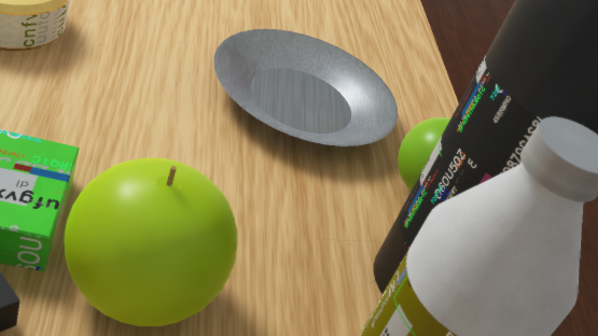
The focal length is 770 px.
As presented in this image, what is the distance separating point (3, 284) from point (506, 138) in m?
0.241

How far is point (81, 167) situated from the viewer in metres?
0.452

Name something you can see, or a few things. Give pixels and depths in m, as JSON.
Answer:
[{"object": "plate", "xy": [305, 87], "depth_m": 0.588}]

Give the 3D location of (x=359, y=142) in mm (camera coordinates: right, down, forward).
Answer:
(41, -17, 527)

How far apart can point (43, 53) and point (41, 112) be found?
0.212ft

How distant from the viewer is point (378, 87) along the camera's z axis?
1.957 ft

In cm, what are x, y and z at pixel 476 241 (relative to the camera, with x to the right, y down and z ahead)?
(6.3, 2.6, 27.5)

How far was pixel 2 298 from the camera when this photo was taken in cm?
34.7

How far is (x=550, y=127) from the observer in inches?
10.49

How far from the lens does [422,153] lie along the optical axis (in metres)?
0.502

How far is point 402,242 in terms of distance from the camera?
1.417 feet

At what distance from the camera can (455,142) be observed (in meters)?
0.391

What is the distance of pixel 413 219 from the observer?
423 mm

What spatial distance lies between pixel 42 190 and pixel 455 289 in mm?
222
